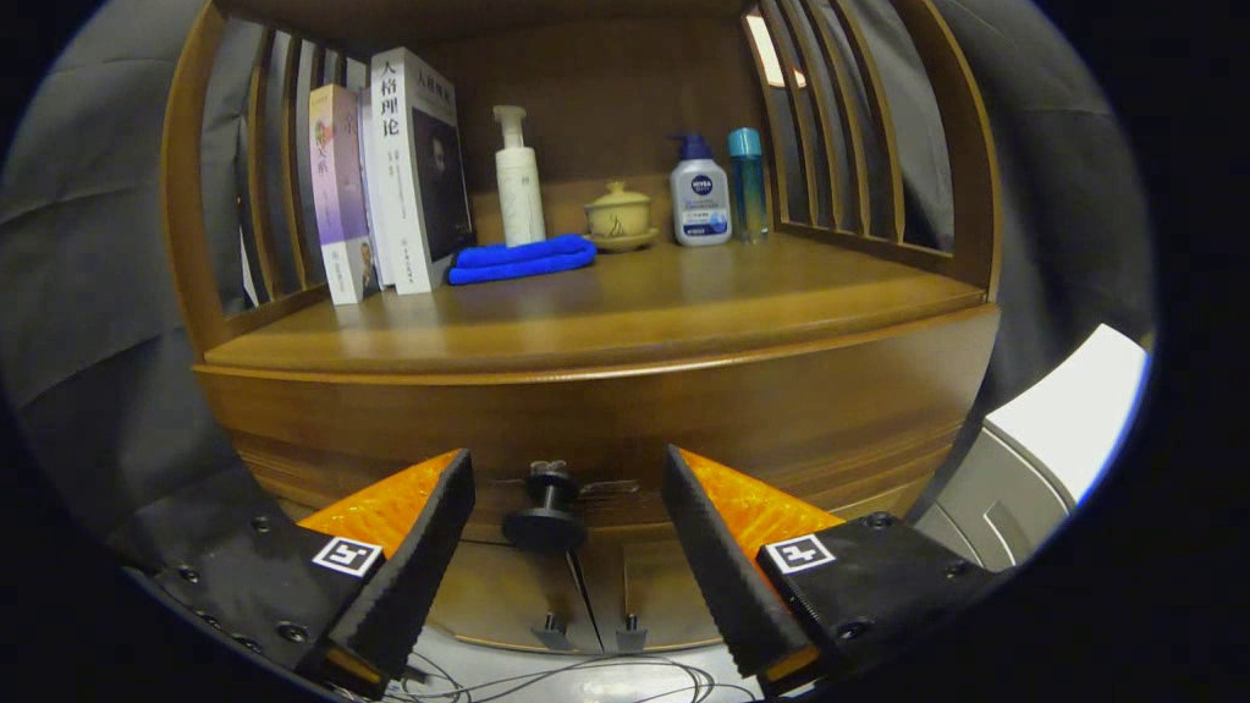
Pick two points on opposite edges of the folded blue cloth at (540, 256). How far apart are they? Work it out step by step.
Real span ≈ 13.6 cm
Opposite edges: (449, 269), (596, 249)
Span in pixels = √((596 - 449)² + (269 - 249)²) = 148 px
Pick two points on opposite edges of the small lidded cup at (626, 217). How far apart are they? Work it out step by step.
Real span ≈ 6.7 cm
Opposite edges: (587, 219), (650, 216)
Span in pixels = √((650 - 587)² + (219 - 216)²) = 63 px
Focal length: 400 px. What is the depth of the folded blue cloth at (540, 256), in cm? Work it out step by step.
Distance from the camera = focal length × real span / span in pixels = 400 × 13.6 / 148 = 36.8 cm
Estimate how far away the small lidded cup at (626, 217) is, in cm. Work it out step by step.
Distance from the camera = focal length × real span / span in pixels = 400 × 6.7 / 63 = 42.5 cm
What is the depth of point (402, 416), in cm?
17.6
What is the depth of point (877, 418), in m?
0.157
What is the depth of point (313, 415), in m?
0.182
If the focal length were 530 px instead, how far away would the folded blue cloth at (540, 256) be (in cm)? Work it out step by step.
Distance from the camera = focal length × real span / span in pixels = 530 × 13.6 / 148 = 48.7 cm
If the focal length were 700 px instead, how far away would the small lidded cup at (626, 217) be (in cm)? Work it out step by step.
Distance from the camera = focal length × real span / span in pixels = 700 × 6.7 / 63 = 74.4 cm
